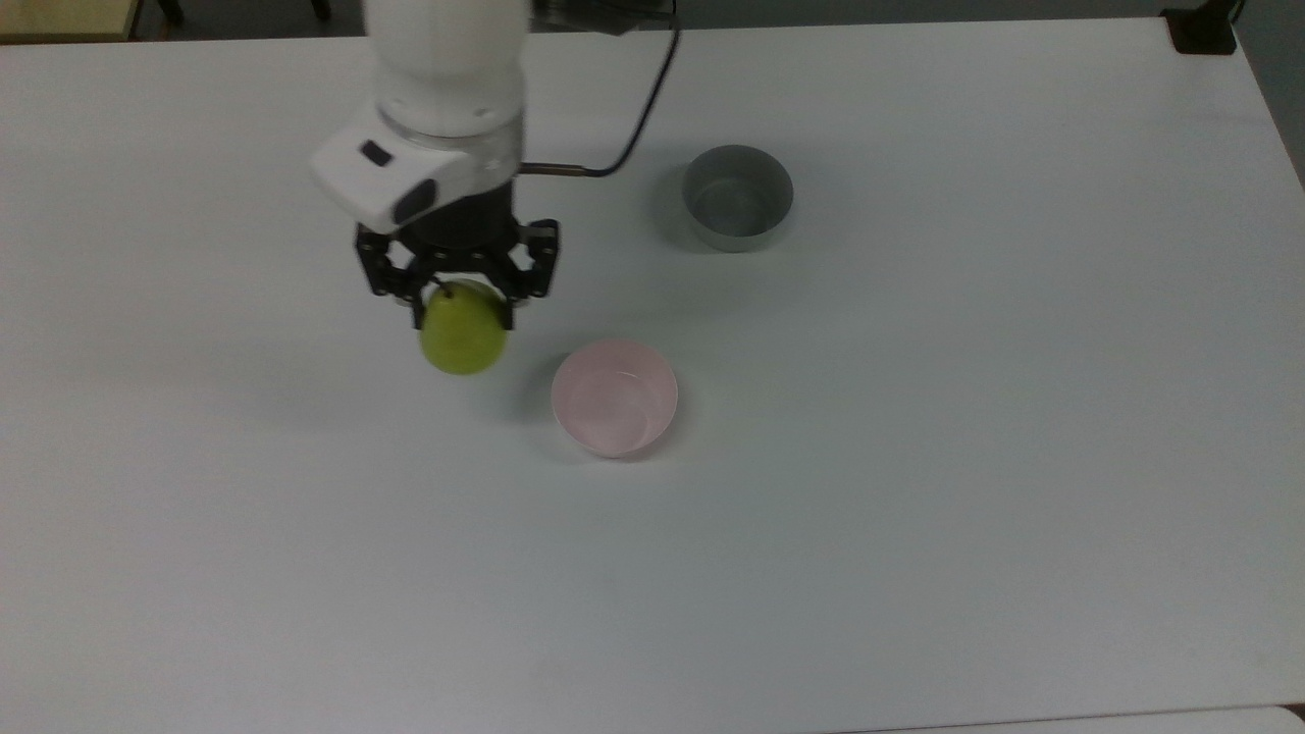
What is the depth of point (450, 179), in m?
0.534
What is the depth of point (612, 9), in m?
0.542
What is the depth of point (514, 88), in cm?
52.5
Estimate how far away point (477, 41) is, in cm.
47.2
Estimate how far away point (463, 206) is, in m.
0.573
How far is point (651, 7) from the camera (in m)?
0.554
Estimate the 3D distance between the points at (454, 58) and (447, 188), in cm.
8.6
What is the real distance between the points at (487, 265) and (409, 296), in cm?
7.3
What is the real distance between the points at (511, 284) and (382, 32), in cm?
23.5
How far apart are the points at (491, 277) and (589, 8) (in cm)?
20.5
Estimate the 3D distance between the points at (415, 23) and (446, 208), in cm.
13.6
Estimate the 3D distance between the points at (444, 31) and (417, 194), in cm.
10.0
